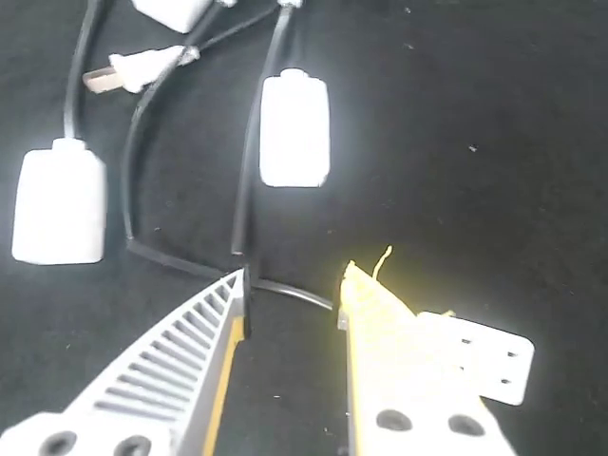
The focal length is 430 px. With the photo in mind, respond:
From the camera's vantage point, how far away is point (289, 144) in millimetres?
208

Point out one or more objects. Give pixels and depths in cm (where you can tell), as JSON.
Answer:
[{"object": "loose plug", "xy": [133, 68], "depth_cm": 21.5}, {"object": "black cable", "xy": [290, 294]}]

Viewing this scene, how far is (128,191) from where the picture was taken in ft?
0.704

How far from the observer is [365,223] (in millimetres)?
219

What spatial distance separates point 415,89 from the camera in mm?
235

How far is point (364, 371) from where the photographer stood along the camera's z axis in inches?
3.40

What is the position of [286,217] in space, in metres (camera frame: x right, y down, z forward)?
(-0.004, -0.002, 0.217)

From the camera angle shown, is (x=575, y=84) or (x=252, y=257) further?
(x=575, y=84)

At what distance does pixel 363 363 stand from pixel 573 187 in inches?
7.83

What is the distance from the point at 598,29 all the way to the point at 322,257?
210mm

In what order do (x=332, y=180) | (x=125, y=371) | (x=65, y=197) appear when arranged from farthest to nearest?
(x=332, y=180)
(x=65, y=197)
(x=125, y=371)

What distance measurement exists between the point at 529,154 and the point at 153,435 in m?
0.230

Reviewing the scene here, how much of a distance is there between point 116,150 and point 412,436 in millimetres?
197

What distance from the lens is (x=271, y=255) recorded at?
0.212 metres

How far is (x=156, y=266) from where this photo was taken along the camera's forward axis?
0.208 metres

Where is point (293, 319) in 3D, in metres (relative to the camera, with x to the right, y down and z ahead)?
(0.000, 0.047, 0.208)

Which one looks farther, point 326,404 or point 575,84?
point 575,84

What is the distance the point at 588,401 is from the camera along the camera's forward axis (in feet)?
0.682
